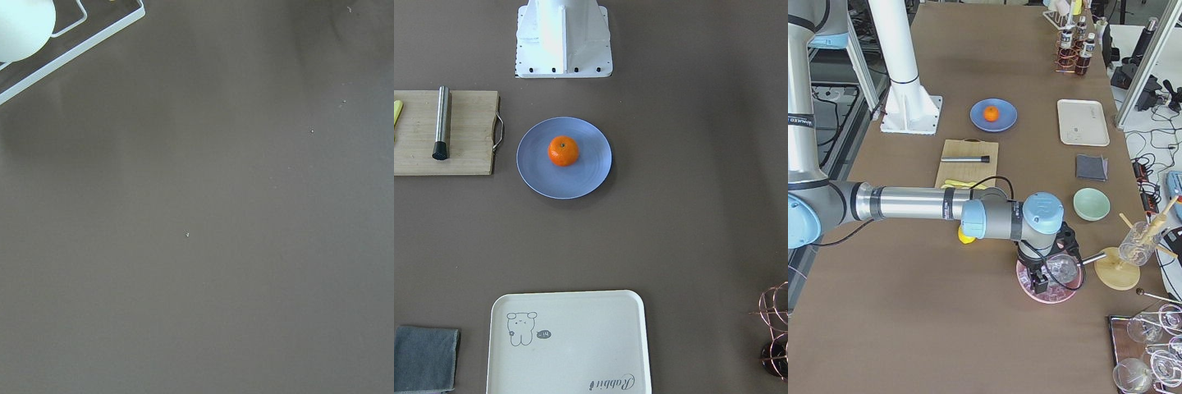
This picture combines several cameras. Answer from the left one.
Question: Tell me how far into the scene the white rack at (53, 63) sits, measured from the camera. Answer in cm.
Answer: 41.2 cm

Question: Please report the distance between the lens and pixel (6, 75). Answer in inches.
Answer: 16.3 in

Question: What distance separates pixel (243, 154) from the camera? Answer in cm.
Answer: 40.1 cm

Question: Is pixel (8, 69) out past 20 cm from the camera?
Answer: yes

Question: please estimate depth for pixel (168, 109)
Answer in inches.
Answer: 16.1 in

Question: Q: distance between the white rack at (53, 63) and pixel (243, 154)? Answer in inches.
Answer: 8.7 in

